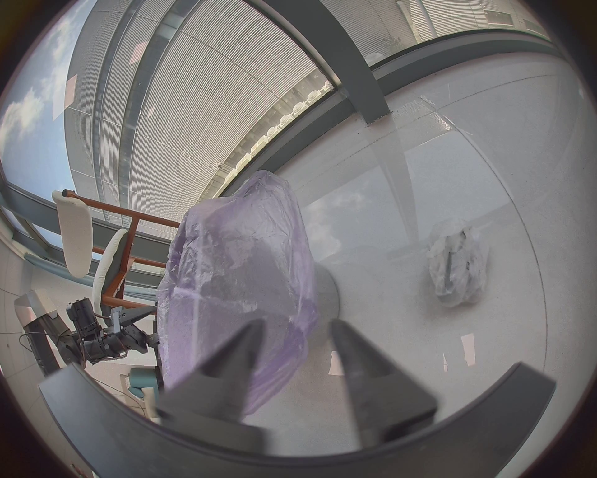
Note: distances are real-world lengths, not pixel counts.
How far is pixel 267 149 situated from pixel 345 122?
271mm

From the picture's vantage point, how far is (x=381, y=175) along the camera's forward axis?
272mm

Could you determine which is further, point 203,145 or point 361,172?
point 203,145

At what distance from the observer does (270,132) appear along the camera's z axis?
47.8 centimetres

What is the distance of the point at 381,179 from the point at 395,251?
13.9 cm

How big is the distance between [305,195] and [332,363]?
36.8 centimetres

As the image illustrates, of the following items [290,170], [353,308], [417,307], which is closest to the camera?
[417,307]

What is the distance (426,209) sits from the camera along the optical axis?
0.209 meters

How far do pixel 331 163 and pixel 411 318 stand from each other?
35.6 centimetres

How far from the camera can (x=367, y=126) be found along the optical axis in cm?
31.6

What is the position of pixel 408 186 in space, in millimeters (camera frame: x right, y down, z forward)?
(193, -92, 235)

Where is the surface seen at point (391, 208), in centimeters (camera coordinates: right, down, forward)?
(16.3, -5.4, 25.0)

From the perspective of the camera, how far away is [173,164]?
51.7 cm

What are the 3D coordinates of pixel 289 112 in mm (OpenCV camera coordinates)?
(-24, -397, 422)

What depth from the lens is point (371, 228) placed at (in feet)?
0.874

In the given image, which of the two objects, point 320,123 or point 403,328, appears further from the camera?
point 320,123

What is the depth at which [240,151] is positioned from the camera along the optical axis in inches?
20.76

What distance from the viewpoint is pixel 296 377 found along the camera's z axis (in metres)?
0.273

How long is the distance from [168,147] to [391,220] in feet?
2.433

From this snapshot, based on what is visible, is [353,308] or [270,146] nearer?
[353,308]

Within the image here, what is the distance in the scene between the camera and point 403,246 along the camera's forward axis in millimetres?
223

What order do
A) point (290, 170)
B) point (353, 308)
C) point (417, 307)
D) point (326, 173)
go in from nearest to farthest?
1. point (417, 307)
2. point (353, 308)
3. point (326, 173)
4. point (290, 170)

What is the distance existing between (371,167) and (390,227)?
0.133 m
